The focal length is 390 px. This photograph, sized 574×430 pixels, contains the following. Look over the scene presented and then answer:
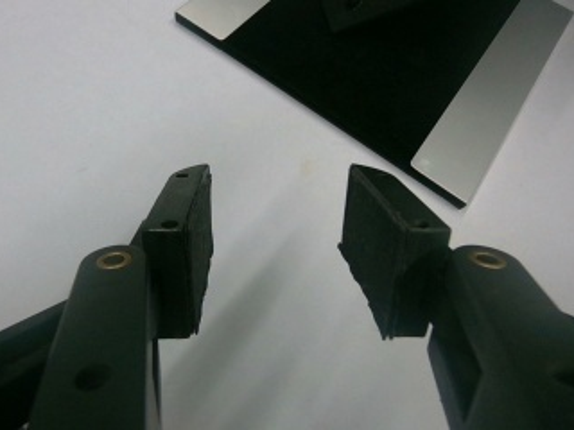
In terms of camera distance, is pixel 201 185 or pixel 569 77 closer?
pixel 201 185

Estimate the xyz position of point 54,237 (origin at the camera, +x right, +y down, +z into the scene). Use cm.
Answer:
(-8.4, 0.8, 13.4)

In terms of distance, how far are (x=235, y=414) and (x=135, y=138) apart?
111 millimetres

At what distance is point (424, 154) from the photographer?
178mm

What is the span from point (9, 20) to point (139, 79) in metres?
0.069

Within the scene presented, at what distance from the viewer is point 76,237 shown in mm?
135

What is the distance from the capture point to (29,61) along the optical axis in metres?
0.162

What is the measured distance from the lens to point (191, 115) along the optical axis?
0.166m

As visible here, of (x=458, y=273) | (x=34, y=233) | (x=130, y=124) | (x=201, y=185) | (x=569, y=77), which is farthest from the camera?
(x=569, y=77)

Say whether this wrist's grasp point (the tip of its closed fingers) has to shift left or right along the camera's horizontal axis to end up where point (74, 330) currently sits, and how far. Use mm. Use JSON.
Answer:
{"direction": "left", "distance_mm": 28}

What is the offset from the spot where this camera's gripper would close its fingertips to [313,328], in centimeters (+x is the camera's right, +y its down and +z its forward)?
(1.3, 4.5, 3.2)

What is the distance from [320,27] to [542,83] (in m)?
0.123

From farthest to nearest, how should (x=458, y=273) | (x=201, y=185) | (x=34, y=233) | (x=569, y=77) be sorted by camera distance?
(x=569, y=77), (x=34, y=233), (x=201, y=185), (x=458, y=273)

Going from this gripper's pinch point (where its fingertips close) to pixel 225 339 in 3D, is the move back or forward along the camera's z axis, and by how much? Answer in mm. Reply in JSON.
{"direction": "forward", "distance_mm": 24}

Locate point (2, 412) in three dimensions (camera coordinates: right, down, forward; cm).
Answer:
(-4.4, 3.1, 5.6)

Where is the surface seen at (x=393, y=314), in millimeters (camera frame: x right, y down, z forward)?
(23, 22, 86)

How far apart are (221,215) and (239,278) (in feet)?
0.085

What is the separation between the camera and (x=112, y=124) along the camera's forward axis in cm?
15.7

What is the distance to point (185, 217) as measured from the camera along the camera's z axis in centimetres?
7.9

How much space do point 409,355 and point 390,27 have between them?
0.160 meters

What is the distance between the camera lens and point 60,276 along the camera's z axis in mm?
129

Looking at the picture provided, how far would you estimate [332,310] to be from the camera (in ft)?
0.472

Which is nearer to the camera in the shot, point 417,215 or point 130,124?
point 417,215

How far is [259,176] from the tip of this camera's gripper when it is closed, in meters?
0.055

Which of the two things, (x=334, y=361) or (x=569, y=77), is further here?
(x=569, y=77)

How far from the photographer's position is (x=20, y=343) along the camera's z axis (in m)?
0.062
